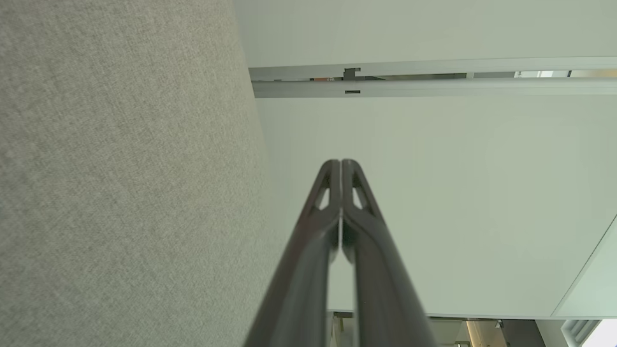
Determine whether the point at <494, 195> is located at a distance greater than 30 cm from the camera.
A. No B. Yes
B

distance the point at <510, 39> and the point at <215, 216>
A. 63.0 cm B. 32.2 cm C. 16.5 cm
A

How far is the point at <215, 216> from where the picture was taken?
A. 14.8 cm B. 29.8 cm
B

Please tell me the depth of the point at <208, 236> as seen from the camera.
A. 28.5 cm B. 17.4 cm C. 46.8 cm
A

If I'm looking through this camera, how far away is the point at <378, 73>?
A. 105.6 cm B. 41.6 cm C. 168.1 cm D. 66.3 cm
D

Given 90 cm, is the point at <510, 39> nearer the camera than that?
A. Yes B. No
A

